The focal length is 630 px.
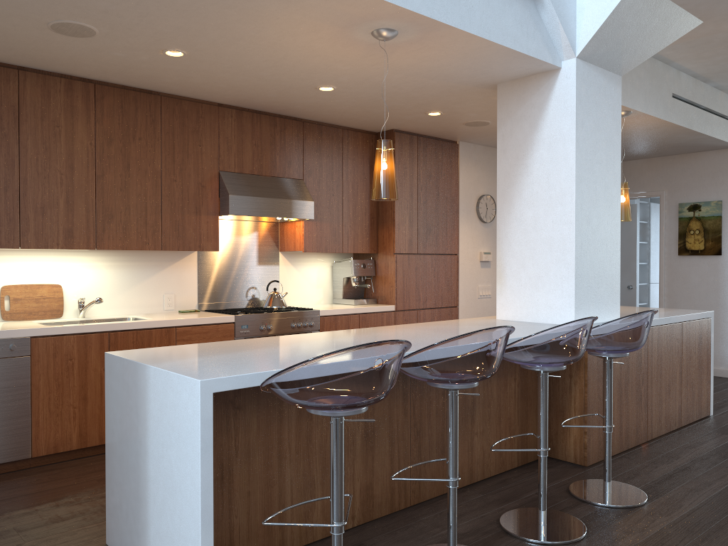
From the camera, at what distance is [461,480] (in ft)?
11.5

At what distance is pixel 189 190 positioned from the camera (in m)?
4.74

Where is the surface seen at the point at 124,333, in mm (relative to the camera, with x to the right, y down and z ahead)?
(-1596, 404, 4192)

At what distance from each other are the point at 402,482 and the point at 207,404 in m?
1.40

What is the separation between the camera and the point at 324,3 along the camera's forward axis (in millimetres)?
3027

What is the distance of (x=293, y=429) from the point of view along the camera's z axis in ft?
8.98

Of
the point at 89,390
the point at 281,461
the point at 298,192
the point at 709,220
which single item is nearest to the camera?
the point at 281,461

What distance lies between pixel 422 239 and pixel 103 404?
3.24m

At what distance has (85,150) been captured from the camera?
424cm

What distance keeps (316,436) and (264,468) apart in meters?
0.29

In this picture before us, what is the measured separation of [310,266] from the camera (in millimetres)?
5955

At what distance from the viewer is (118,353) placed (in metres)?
2.76

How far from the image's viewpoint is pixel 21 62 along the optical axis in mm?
3910

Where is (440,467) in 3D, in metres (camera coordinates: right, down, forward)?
(0.41, 1.04, 3.38)

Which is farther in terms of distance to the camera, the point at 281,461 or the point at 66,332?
the point at 66,332

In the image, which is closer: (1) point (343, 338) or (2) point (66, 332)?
(1) point (343, 338)

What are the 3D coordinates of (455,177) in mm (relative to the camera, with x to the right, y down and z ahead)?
(930, -974, 6419)

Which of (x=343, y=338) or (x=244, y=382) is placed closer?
(x=244, y=382)

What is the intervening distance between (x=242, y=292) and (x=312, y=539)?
9.73ft

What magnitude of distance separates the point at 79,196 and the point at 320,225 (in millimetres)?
2033

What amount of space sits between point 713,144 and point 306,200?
175 inches

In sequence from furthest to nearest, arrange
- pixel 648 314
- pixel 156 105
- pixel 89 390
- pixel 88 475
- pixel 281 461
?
1. pixel 156 105
2. pixel 89 390
3. pixel 88 475
4. pixel 648 314
5. pixel 281 461

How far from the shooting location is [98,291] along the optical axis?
184 inches
